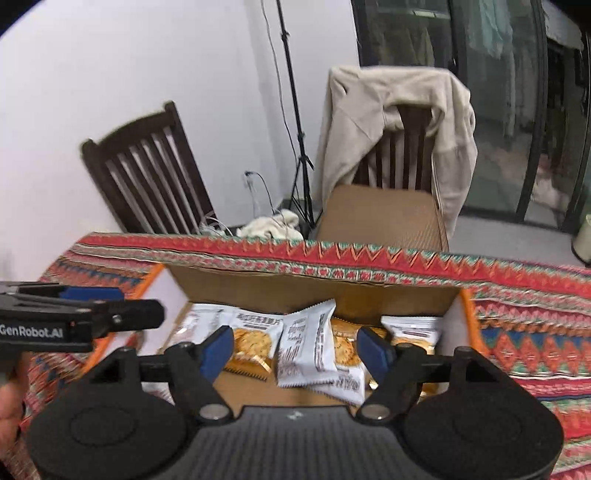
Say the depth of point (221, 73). ~99.6cm.
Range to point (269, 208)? ~165.2cm.
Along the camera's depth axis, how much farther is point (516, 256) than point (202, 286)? ~92.4cm.
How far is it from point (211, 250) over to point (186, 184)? ~60.4cm.
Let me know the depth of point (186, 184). ~88.7cm.
